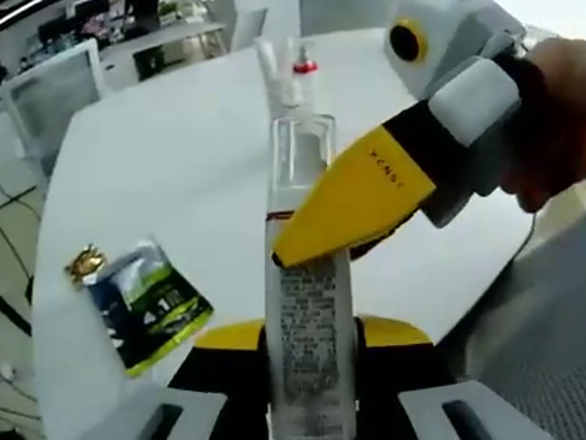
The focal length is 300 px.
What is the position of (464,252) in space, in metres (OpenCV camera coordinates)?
(0.190, 0.041, 0.296)

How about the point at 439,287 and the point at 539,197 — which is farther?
the point at 439,287

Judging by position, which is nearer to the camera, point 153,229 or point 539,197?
point 539,197

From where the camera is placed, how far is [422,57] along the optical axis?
132mm

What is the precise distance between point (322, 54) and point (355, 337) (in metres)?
1.027

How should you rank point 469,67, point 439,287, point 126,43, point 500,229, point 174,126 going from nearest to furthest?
point 469,67 → point 439,287 → point 500,229 → point 174,126 → point 126,43

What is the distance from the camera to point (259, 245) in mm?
340

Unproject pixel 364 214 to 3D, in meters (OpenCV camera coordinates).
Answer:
(0.019, -0.001, 0.079)

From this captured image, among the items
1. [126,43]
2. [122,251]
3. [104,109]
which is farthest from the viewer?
[126,43]

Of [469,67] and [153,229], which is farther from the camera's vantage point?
[153,229]

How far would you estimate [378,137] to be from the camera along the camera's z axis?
0.079m

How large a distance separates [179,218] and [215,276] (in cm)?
11.8

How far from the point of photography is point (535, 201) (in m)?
0.127

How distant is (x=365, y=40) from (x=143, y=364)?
129.4 centimetres

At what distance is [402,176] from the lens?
76mm

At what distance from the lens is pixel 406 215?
0.078 m

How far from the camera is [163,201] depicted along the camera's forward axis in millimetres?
414

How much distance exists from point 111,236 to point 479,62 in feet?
1.453

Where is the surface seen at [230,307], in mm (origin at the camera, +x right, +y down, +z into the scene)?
(-63, 87, 285)

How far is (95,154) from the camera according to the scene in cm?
55.9

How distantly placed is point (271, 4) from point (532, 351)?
10.558 feet

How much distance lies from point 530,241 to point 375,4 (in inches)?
124.09

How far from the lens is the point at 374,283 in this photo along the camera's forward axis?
0.944 ft
